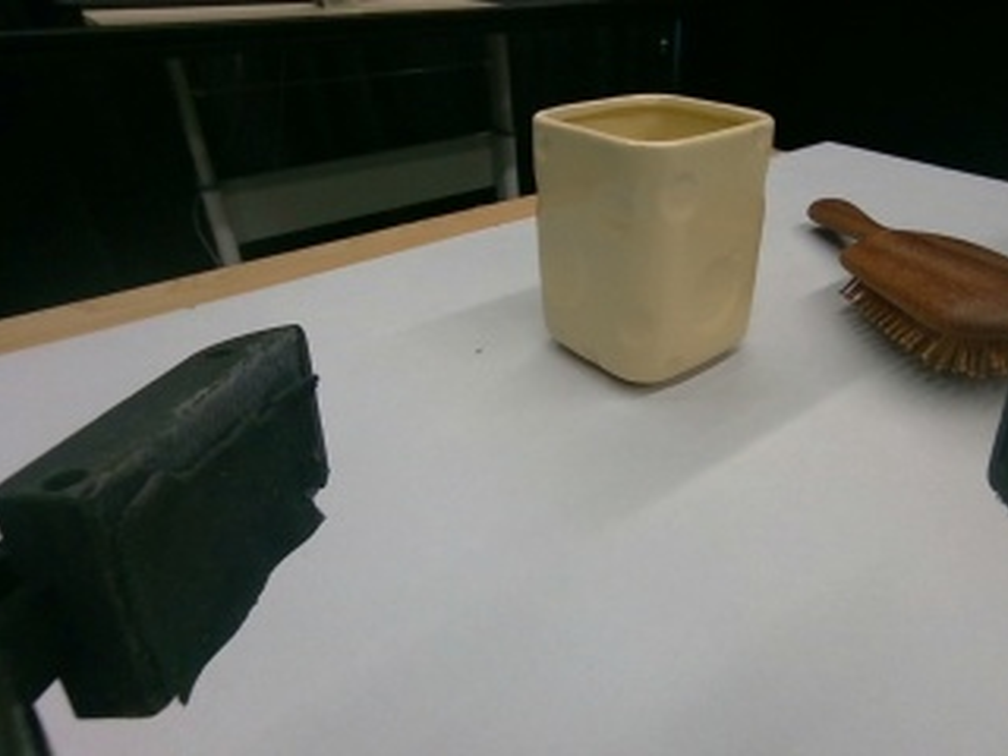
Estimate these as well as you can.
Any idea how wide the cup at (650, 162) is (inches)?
I'd say 3.8 in.
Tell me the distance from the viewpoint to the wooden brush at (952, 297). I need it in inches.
About 11.3 in.
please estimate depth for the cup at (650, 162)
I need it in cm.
Somewhere near 24.9 cm.
